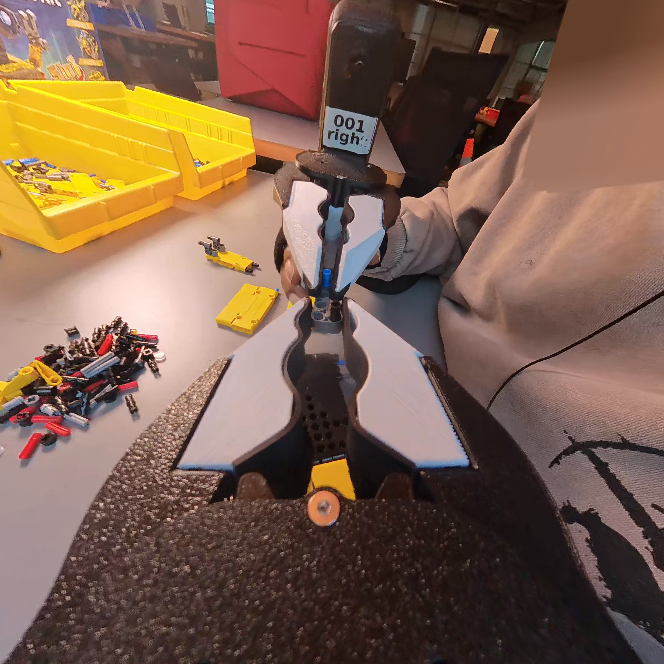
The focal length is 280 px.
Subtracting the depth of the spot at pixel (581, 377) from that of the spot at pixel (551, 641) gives -0.131 meters.
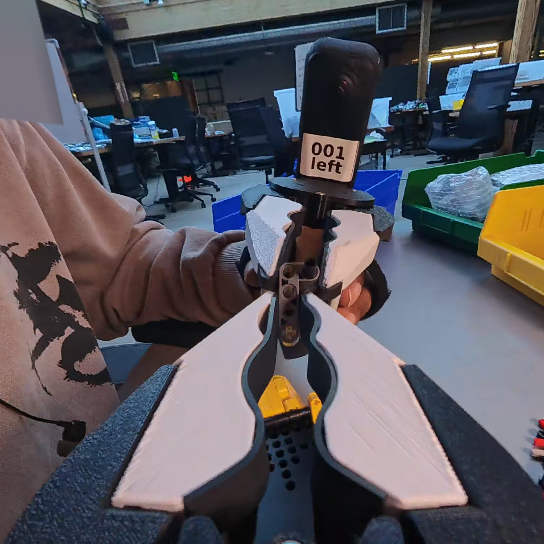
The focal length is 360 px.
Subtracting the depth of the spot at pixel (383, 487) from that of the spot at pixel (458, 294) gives 0.361 meters.
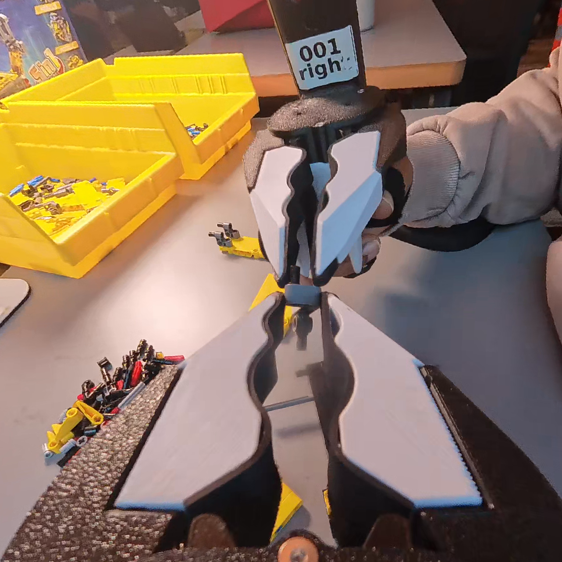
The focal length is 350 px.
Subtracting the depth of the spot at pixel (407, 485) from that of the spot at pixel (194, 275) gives 0.319 meters.
